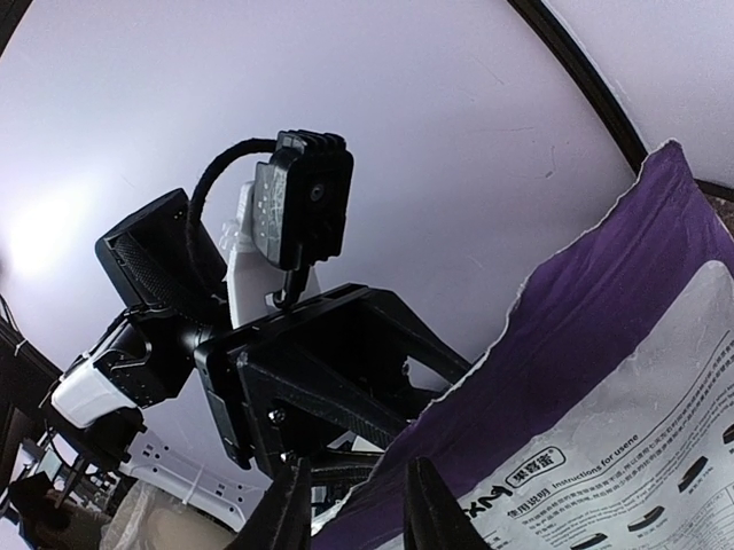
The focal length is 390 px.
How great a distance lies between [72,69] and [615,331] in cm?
67.6

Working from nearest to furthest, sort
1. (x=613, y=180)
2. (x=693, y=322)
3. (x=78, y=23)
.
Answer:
1. (x=693, y=322)
2. (x=78, y=23)
3. (x=613, y=180)

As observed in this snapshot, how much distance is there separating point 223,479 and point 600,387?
486 mm

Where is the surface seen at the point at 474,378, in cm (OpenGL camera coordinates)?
(3.6, -3.1, -11.3)

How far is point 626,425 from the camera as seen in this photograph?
10.5 cm

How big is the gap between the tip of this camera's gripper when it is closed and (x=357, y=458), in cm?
5.5

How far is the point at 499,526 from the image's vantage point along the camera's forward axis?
125 millimetres

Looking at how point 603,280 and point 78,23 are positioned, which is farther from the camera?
point 78,23

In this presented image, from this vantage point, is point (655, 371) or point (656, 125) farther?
point (656, 125)

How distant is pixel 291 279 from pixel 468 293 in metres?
0.469

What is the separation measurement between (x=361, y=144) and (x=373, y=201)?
0.079m

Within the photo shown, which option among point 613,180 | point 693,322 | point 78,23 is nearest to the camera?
point 693,322

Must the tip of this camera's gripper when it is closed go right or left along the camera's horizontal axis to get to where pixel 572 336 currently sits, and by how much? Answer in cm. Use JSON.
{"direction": "right", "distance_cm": 6.6}

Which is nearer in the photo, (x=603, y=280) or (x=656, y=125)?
(x=603, y=280)

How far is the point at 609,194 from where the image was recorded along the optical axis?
546mm

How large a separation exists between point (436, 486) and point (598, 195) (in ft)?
2.051

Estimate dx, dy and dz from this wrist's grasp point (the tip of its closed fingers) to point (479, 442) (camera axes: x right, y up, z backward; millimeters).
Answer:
(40, -3, -23)

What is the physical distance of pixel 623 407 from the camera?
106 mm

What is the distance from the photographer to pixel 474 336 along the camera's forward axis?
0.622 meters

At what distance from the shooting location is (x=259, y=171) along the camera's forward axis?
0.471 feet

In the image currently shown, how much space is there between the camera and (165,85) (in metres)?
0.453

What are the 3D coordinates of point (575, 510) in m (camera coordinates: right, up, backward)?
(0.084, -0.090, -0.116)

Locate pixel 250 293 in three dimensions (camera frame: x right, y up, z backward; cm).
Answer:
(-4.8, -0.8, -17.3)

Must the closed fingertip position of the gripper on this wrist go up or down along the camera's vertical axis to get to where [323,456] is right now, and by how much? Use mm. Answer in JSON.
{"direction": "down", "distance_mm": 23}

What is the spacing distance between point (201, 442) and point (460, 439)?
705 mm

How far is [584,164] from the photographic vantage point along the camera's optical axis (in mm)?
528

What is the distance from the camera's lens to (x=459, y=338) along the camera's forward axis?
0.622 meters
